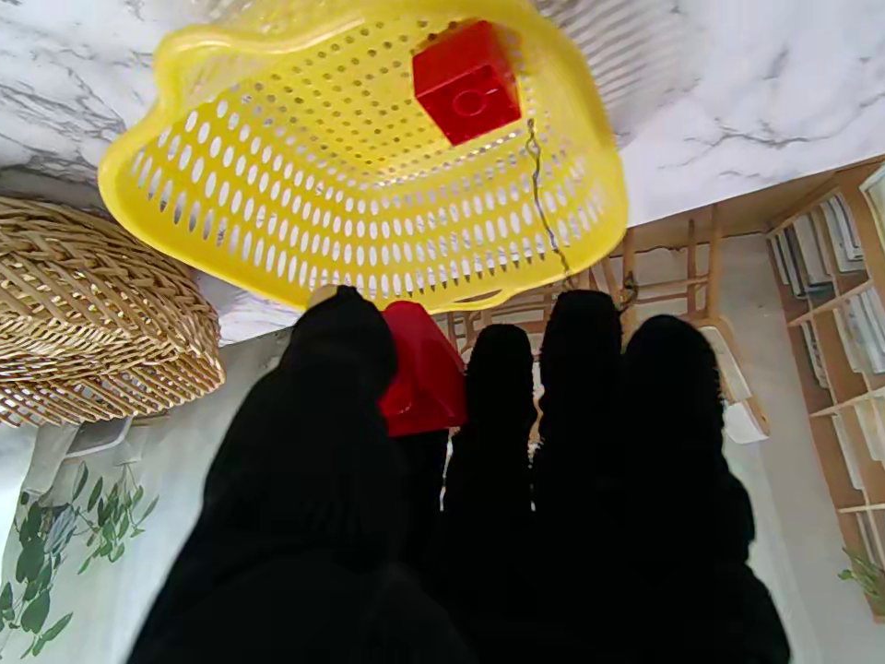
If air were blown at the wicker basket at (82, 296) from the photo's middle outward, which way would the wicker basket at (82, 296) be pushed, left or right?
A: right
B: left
B
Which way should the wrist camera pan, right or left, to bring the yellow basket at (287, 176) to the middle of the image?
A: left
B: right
A
